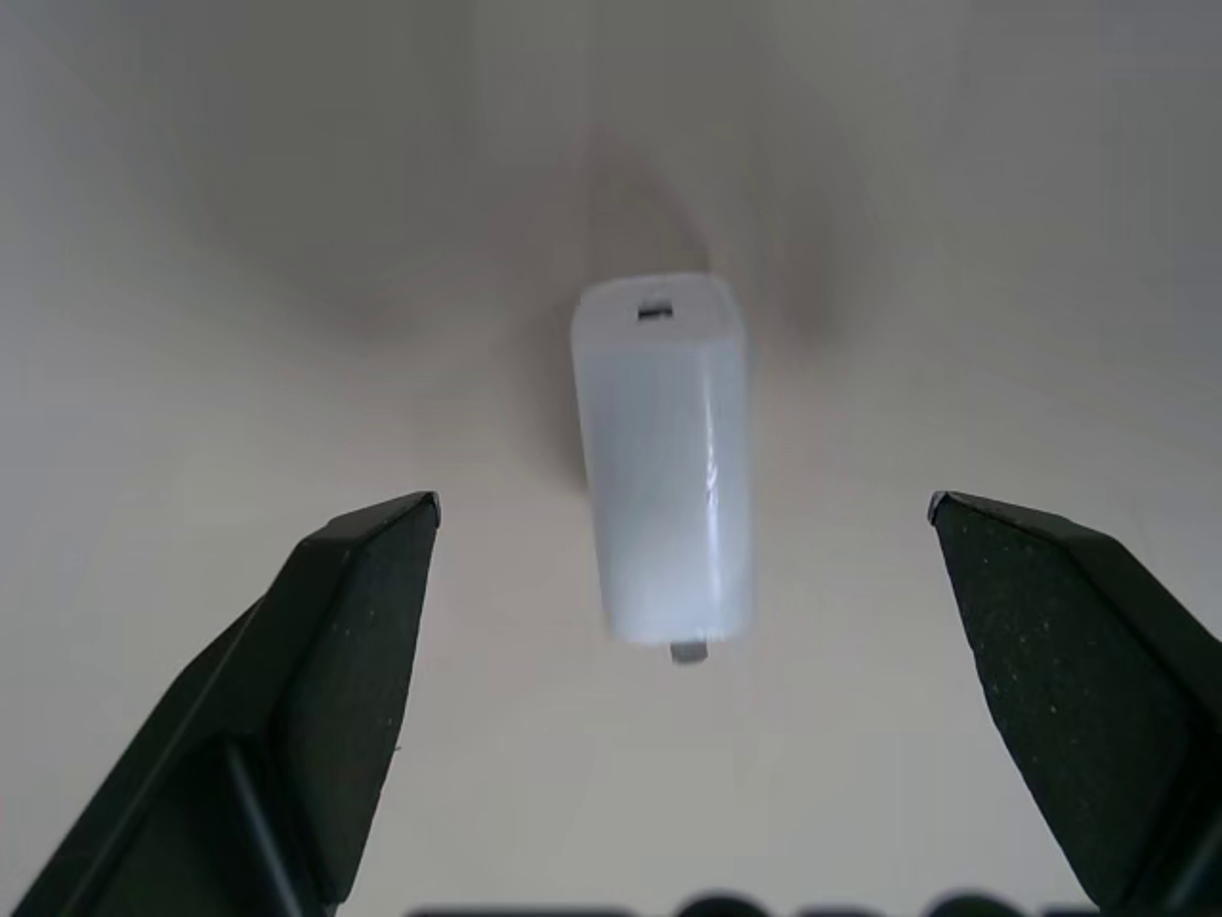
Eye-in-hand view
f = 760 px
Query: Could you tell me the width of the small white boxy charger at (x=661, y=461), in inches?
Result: 0.9in
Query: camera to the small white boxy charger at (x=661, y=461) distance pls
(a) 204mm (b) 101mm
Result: b
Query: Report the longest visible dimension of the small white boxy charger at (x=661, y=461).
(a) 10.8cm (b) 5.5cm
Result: b
